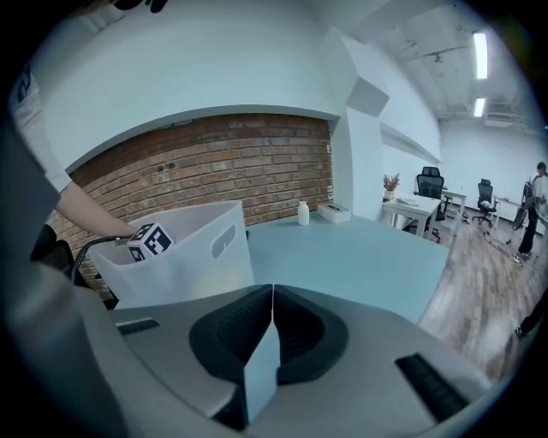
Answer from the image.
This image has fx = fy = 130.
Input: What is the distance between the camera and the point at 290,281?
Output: Somewhere near 33.1 centimetres.
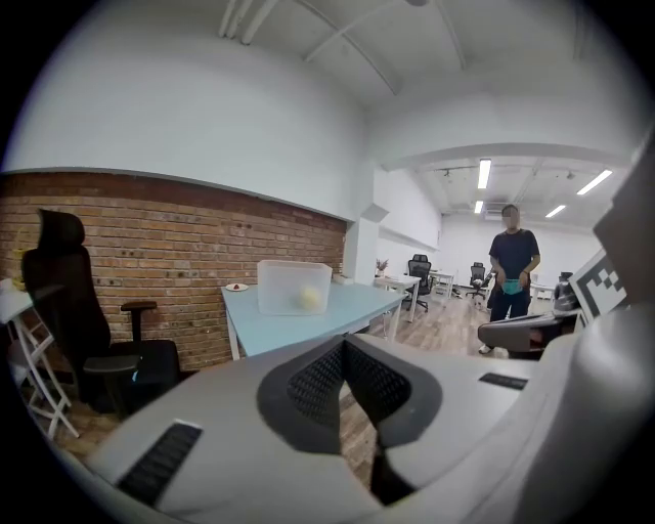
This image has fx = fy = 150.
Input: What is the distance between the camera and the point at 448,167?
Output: Somewhere near 229.0 centimetres.
